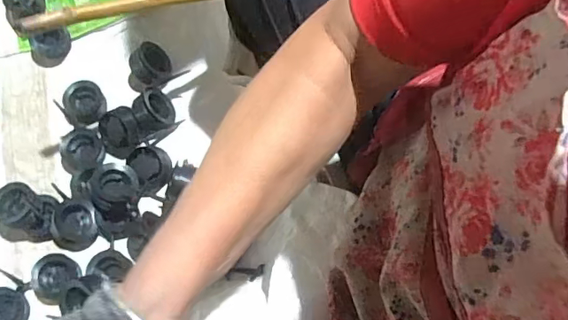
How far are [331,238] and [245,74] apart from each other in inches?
10.20

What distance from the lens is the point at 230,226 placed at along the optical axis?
0.278 m

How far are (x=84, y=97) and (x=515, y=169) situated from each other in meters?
0.655

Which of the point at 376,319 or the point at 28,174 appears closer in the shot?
the point at 376,319

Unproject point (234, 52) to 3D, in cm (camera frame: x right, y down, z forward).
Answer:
(-6.2, -13.2, 61.8)

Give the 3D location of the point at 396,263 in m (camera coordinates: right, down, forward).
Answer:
(0.089, 0.083, 0.396)

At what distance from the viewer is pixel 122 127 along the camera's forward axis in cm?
68.7

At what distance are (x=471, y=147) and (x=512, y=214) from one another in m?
0.038

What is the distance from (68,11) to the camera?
52.4cm

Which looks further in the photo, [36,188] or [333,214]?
[36,188]

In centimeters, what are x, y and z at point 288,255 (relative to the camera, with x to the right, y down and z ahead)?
(0.4, 9.5, 48.5)

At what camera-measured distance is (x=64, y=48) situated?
77.8 centimetres

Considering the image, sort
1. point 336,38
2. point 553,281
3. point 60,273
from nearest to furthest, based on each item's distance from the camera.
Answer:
point 553,281 → point 336,38 → point 60,273

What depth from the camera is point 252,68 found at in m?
0.640

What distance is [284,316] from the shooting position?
0.472 metres

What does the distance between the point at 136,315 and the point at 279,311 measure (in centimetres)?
24.5

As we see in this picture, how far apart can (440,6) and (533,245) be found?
12.1cm

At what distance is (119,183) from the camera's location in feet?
2.127

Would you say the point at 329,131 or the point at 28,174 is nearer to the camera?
the point at 329,131

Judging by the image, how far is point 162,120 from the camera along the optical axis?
71.2cm

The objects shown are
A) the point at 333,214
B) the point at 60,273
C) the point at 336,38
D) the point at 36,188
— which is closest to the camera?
the point at 336,38

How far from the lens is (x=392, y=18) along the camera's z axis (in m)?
0.262

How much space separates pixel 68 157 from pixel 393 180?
1.566 feet
